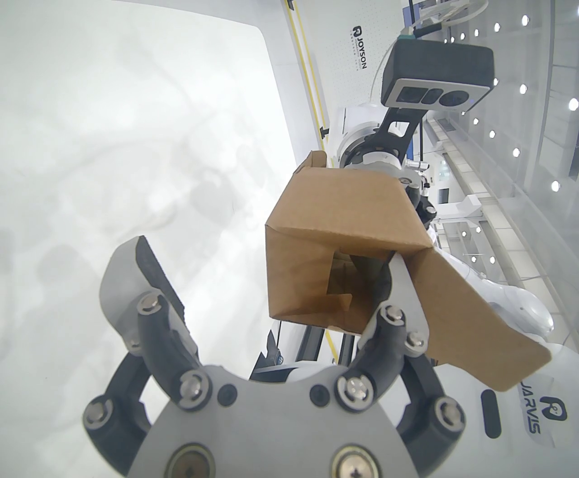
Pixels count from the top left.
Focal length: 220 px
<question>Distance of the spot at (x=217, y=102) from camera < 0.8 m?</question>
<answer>Yes</answer>
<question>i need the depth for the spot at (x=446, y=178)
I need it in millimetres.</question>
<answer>5171 mm</answer>
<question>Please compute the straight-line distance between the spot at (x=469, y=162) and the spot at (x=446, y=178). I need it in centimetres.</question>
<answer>68.8 cm</answer>
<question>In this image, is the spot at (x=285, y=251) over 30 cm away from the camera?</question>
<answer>No</answer>
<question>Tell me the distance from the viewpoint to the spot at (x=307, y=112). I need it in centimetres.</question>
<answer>247.1 cm</answer>
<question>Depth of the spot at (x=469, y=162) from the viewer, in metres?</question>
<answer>5.063 m</answer>
